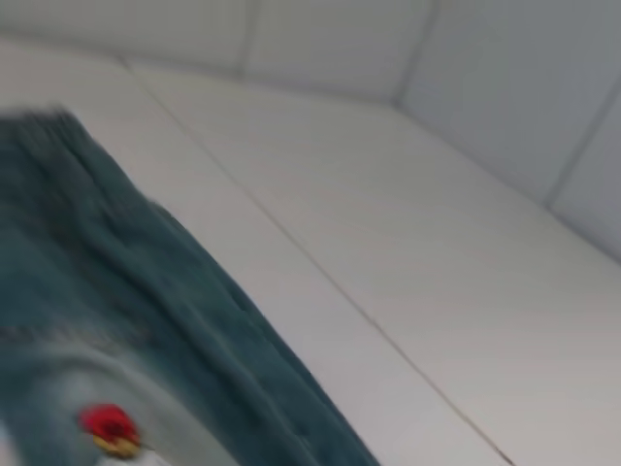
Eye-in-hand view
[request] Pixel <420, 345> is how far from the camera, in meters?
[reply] Approximately 0.486m
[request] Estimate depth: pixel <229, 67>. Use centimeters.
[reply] Approximately 95.3cm
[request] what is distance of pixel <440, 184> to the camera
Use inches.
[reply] Approximately 34.8in
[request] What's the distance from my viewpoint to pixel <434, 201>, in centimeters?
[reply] Approximately 80.8cm
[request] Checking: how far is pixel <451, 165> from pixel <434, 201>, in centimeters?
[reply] Approximately 21.5cm
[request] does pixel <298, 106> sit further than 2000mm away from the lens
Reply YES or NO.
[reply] NO
